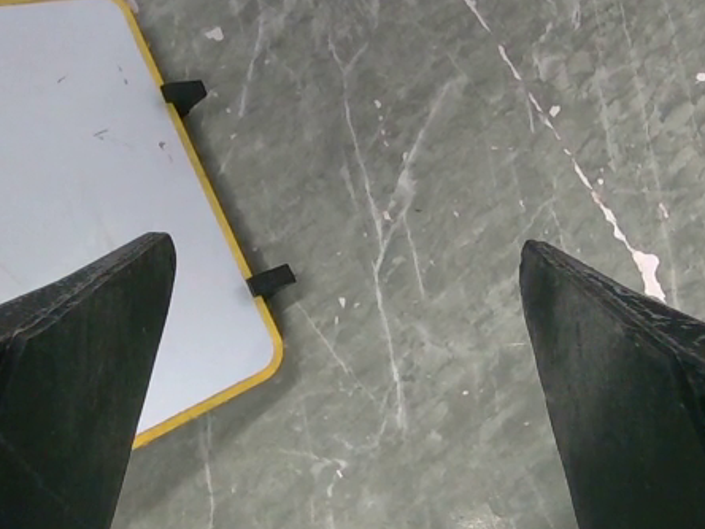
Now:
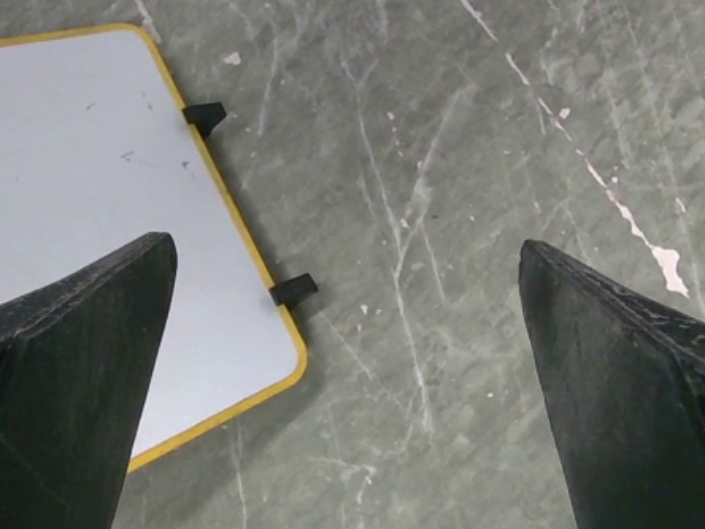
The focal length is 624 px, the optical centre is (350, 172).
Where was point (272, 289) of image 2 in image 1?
[249, 280]
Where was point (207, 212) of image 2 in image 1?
[183, 196]
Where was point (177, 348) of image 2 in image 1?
hidden
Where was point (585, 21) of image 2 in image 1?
[580, 17]
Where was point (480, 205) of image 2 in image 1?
[464, 201]
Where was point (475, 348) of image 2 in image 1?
[452, 346]
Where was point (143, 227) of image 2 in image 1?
[116, 211]
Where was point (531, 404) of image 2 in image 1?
[505, 403]
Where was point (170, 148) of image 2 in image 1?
[147, 127]
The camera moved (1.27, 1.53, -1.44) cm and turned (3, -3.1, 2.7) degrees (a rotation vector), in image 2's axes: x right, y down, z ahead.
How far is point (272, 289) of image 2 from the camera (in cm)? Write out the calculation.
In image 1: (249, 280)
Lens distortion: small
Without the rotation = (249, 280) rotated by (-3, 3.1, -2.7) degrees = (288, 317)
Parallax in y = 317 - 289 = 28 px
Pixels from centre = 317 - 172 = 145 px
Depth = (focal length × move down - pixels from centre × move ahead) / parallax = (624 × 1.53 - 145 × (-1.44)) / 28 = (954.72 - (-208.8)) / 28 = 1163.52 / 28 = 41.6 cm
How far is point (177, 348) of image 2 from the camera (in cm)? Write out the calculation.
In image 1: hidden, so can't triangulate
Depth ≈ 37.8 cm
